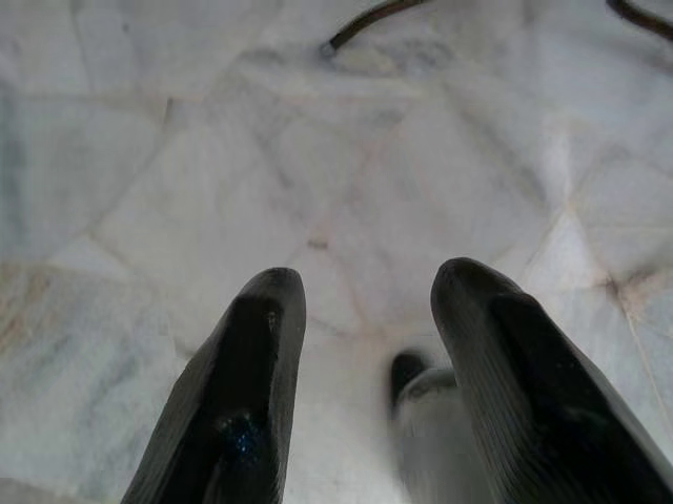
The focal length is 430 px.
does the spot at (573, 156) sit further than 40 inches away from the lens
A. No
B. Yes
A.

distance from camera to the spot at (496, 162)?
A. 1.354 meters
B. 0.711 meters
B.

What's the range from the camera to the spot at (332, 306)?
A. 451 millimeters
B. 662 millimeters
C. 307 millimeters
B.

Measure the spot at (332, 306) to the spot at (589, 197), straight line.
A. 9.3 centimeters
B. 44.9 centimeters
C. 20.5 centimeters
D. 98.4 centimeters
B.

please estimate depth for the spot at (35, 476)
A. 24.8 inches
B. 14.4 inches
A.

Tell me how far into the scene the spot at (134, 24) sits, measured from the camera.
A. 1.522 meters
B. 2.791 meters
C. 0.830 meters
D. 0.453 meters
C.

